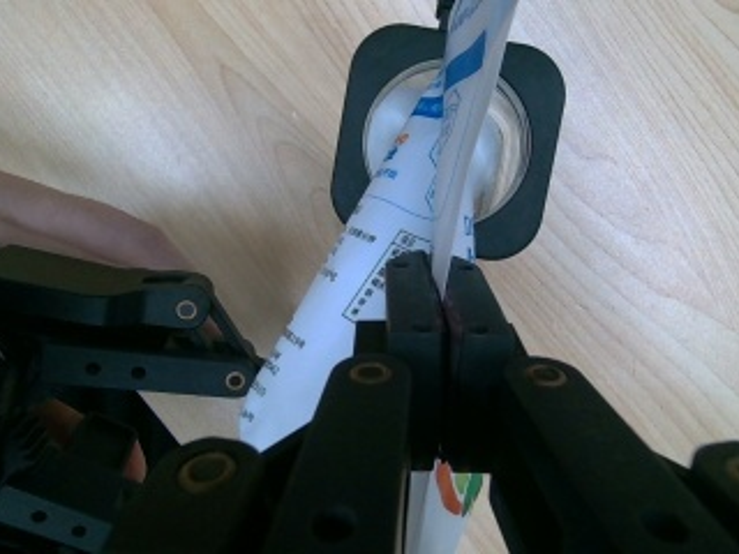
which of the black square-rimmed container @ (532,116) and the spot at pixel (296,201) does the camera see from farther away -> spot at pixel (296,201)
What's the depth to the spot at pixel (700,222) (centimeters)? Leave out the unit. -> 24.6
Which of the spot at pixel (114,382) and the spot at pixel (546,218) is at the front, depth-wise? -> spot at pixel (114,382)
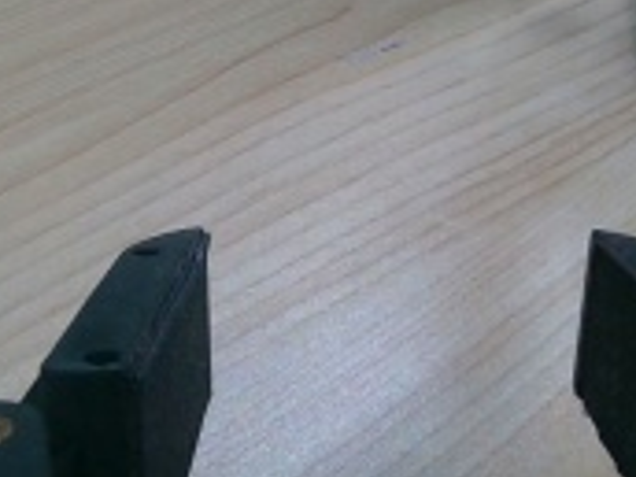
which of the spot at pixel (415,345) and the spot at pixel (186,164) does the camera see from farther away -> spot at pixel (186,164)
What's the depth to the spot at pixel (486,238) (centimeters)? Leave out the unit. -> 16.8
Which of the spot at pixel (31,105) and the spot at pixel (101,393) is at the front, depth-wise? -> spot at pixel (101,393)
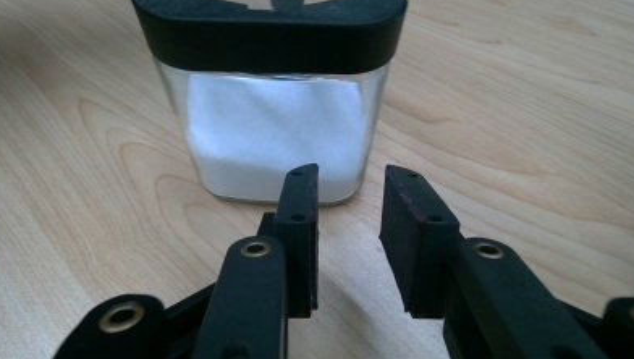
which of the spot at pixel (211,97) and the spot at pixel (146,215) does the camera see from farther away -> spot at pixel (146,215)
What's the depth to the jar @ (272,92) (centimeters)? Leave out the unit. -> 10.9
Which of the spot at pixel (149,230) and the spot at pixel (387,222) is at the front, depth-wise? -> spot at pixel (387,222)
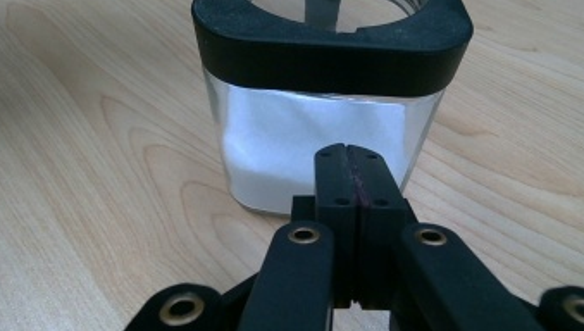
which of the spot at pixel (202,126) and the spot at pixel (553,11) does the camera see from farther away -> spot at pixel (553,11)
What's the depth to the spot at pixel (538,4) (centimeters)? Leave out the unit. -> 27.2
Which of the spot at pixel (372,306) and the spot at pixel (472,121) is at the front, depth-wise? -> spot at pixel (372,306)
